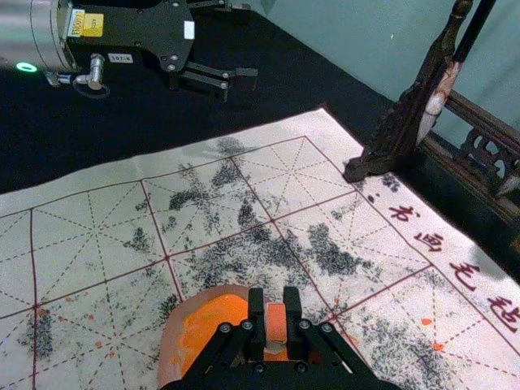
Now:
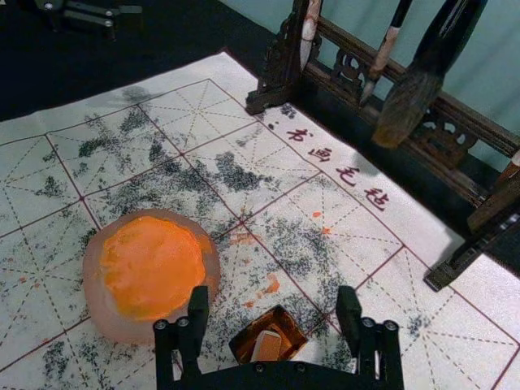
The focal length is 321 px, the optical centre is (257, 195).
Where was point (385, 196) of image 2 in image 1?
[516, 311]
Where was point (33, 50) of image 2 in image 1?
[142, 94]
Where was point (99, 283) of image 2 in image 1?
[175, 370]
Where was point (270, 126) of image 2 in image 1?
[370, 198]
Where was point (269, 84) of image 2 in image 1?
[374, 152]
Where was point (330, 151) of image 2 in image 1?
[441, 239]
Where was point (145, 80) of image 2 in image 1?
[241, 131]
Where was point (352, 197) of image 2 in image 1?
[471, 305]
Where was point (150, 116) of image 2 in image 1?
[242, 172]
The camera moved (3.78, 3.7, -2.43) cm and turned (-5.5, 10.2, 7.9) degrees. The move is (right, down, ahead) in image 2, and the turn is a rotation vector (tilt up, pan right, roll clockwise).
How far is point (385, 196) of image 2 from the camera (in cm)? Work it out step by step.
Same point in image 1: (516, 311)
Lens distortion: small
Without the rotation = (516, 311) rotated by (5.5, -10.2, -7.9) degrees = (438, 238)
Parallax in x = 438 - 385 = 53 px
Pixels from centre = 438 - 257 = 181 px
Depth = (focal length · move right - pixels from centre · move ahead) / parallax = (321 · 3.78 - 181 · (-2.43)) / 53 = (1213.38 - (-439.83)) / 53 = 1653.21 / 53 = 31.2 cm
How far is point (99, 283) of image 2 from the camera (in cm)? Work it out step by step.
Same point in image 1: (175, 370)
Lens distortion: small
Without the rotation = (175, 370) rotated by (5.5, -10.2, -7.9) degrees = (140, 354)
Parallax in y = 354 - 283 = 71 px
Pixels from centre = 354 - 195 = 159 px
Depth = (focal length · move down - pixels from centre · move ahead) / parallax = (321 · 3.7 - 159 · (-2.43)) / 71 = (1187.7 - (-386.37)) / 71 = 1574.07 / 71 = 22.2 cm
